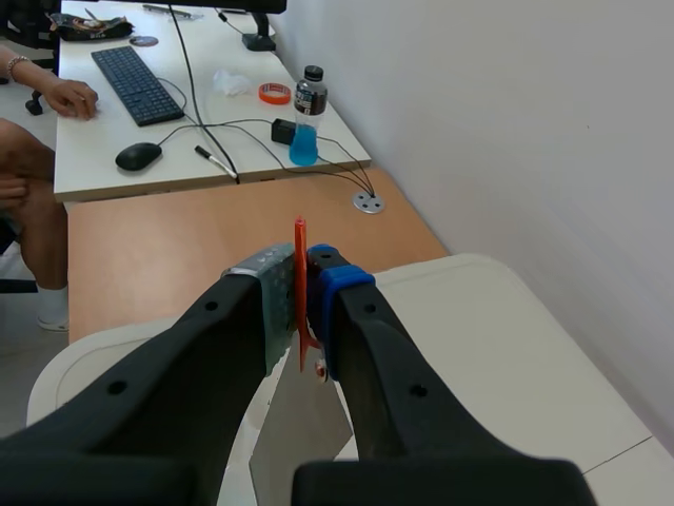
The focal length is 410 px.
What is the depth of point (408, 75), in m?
0.88
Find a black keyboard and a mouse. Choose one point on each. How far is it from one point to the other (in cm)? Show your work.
Black keyboard: at (135, 85), depth: about 106.7 cm
Mouse: at (138, 155), depth: about 86.3 cm
Difference across the image: about 25.6 cm
Depth difference = 106.7 - 86.3 = 20.4 cm
Straight-line distance = sqrt(difference across the image^2 + depth difference^2) = sqrt(25.6^2 + 20.4^2) = 32.7 cm
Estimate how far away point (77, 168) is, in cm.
83.9
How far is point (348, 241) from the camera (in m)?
0.84
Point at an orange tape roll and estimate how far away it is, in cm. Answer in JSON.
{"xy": [275, 94], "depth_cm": 117.0}
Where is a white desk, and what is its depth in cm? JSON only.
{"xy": [237, 108], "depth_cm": 109.8}
